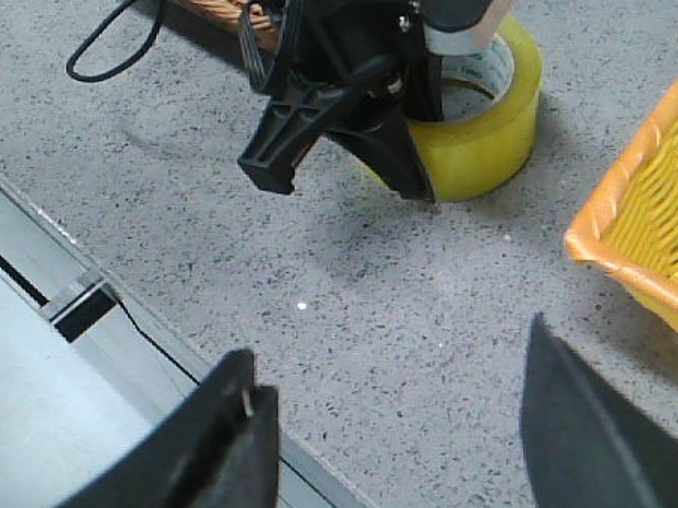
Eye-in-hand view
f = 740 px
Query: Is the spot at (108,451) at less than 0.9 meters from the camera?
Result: No.
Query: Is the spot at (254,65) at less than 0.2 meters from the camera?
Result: No.
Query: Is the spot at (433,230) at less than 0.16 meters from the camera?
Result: No.
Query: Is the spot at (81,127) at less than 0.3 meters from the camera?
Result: No.
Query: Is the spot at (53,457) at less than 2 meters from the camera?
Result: Yes.
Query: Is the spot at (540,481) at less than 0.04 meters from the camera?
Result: No.
